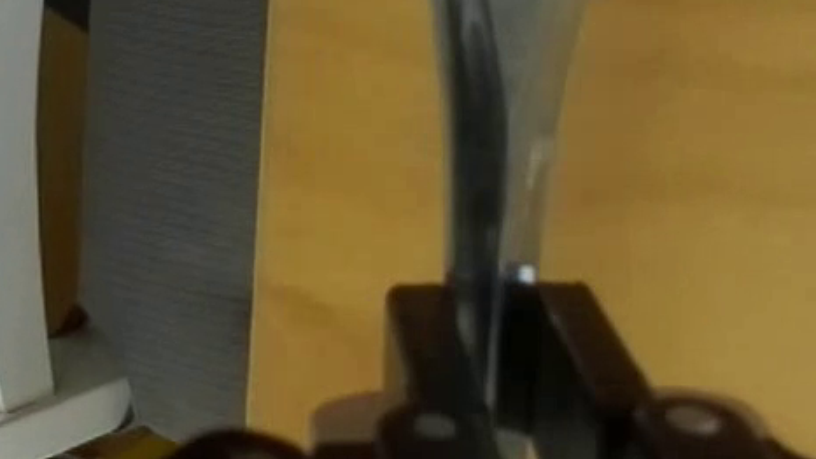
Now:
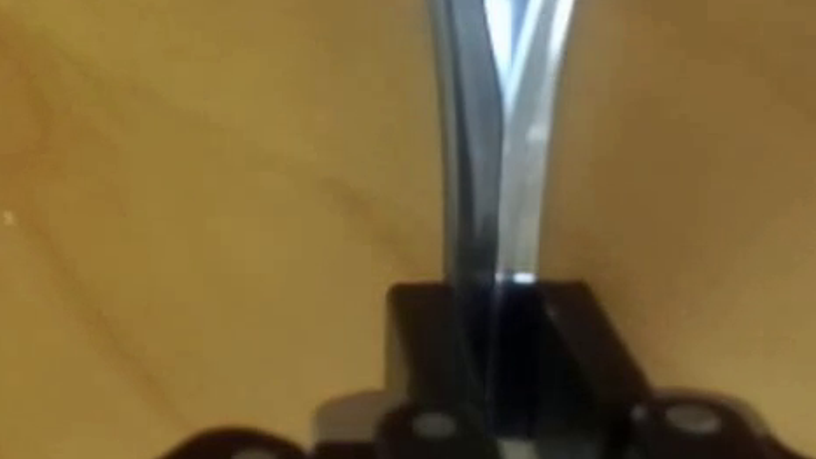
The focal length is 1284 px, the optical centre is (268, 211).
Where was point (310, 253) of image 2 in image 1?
out of view
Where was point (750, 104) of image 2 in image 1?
out of view
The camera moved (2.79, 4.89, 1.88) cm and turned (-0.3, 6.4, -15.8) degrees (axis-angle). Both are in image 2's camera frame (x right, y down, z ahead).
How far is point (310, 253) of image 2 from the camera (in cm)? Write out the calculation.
Match in image 1: out of view, so can't triangulate
Depth ~ 19.3 cm
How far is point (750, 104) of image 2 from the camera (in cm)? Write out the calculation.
Match in image 1: out of view, so can't triangulate
Depth ~ 16.0 cm
